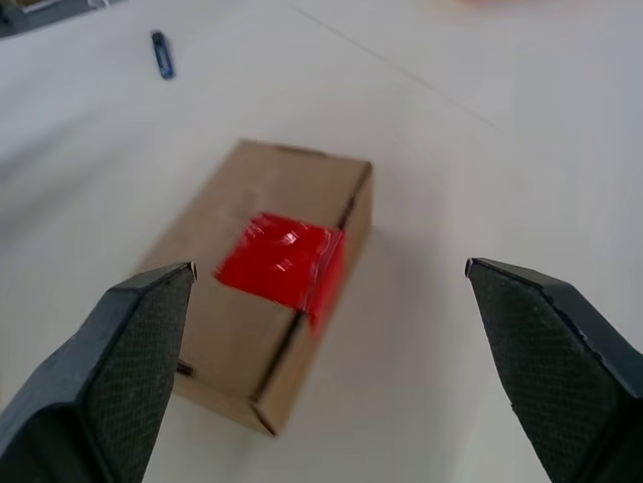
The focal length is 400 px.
Input: Camera-wise, pixel column 278, row 295 or pixel column 228, row 230, which is closer?
Output: Pixel column 278, row 295.
Input: How long would a straight line from pixel column 228, row 230 to pixel column 278, row 295 be (centimetres)?
Output: 5.2 centimetres.
Input: What distance separates pixel column 149, row 339 from the camera (centimetres)?
Output: 7.4 centimetres.
Input: How far away does pixel column 248, row 296 sit from the point where this was shot (centimetres)?
Output: 17.4 centimetres.
Input: Guess how far pixel column 159, row 309 is from the lens. Measure in centimetres.
Output: 7.9 centimetres.
Input: How far is pixel column 252, row 298 from where the picture was taken (centimetres)?
Output: 17.3 centimetres.
Input: From the camera's point of view, is pixel column 279, row 344 more than 8 centimetres away? (Y/N)
Output: Y.
Input: Q: distance between pixel column 149, row 339 and pixel column 159, row 309 (centimetres)?
Output: 0.7 centimetres.
